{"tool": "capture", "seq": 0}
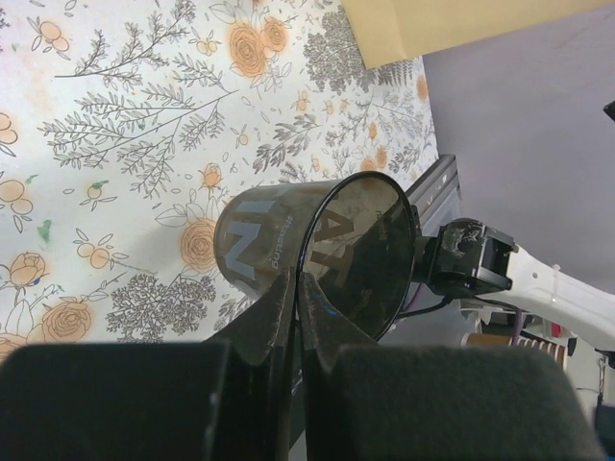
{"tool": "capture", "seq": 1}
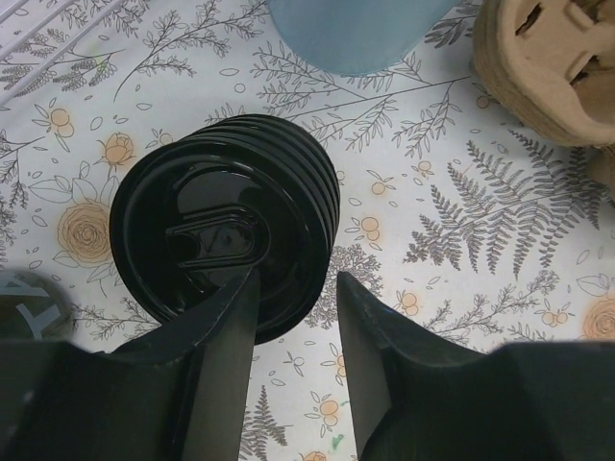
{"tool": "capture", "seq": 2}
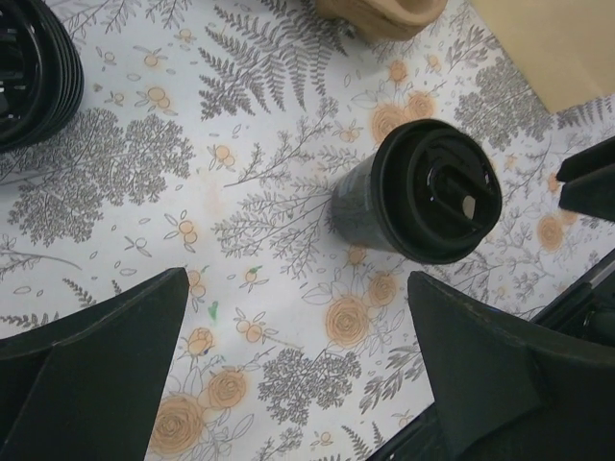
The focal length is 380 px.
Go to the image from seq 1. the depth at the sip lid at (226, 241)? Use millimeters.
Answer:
about 165 millimetres
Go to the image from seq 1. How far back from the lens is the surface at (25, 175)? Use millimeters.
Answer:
about 229 millimetres
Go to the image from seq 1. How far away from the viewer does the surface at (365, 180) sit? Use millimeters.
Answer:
about 245 millimetres
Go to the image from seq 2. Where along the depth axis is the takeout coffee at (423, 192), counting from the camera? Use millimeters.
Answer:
about 214 millimetres
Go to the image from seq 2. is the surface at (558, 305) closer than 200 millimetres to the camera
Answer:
no
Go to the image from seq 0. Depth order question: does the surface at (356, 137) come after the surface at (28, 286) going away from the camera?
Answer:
yes
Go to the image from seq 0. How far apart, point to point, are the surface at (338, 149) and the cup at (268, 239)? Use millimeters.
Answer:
about 288 millimetres
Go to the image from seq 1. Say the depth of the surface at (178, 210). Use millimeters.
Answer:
about 161 millimetres
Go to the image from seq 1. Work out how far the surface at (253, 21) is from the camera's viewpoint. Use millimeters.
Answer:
about 226 millimetres
